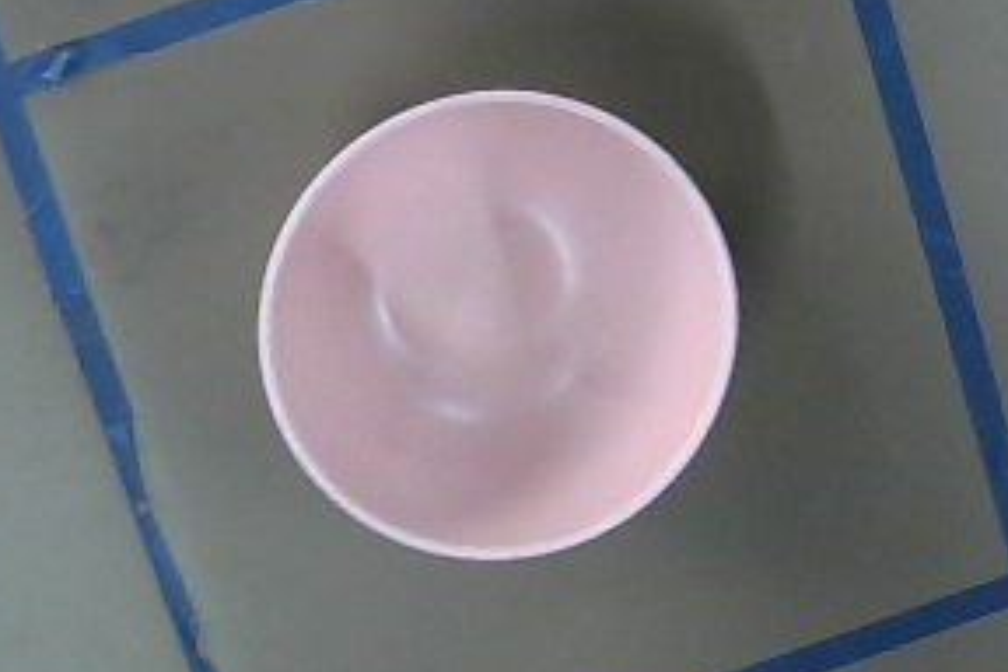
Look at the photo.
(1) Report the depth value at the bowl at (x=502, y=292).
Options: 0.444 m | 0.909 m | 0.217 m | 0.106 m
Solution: 0.444 m
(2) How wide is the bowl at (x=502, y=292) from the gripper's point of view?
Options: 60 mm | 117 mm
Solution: 117 mm
